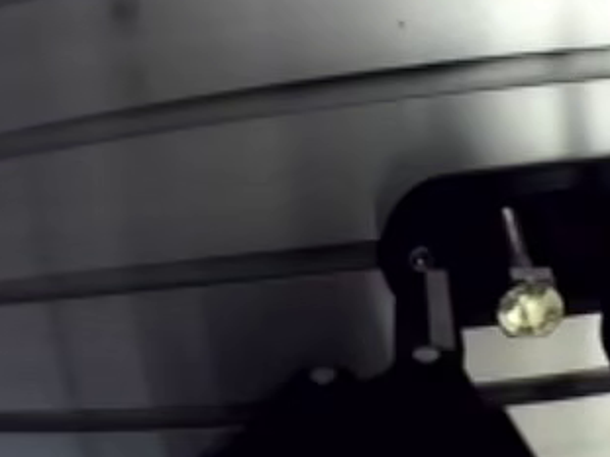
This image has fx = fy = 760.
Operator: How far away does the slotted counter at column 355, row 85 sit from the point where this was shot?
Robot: 9 inches.
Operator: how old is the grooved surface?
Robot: i can't tell its age from a photo.
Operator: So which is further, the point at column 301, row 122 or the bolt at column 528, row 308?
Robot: The point at column 301, row 122.
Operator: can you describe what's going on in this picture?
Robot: a dark gripper reaches in from the bottom right over a grey, metallic-looking surface with long dark grooves running across it. near the gripper there's a small shiny piece with a thin stem and a rounded yellowish end. the picture is a bit blurry, with brighter light on the right side.
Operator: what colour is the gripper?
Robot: black
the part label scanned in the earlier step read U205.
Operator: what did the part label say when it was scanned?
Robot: it read U205
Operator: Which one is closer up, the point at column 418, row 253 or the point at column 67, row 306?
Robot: The point at column 418, row 253.
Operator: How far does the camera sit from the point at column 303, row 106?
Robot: 9 inches.
